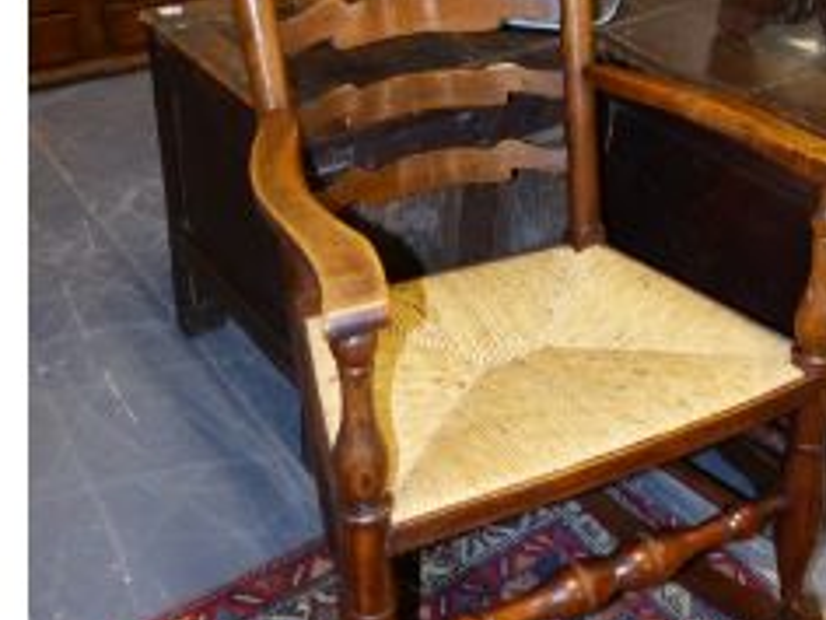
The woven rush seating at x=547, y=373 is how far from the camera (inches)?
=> From the lens, the woven rush seating at x=547, y=373 is about 54.9 inches away.
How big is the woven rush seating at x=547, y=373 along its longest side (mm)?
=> A ruler laid along the woven rush seating at x=547, y=373 would read about 493 millimeters.
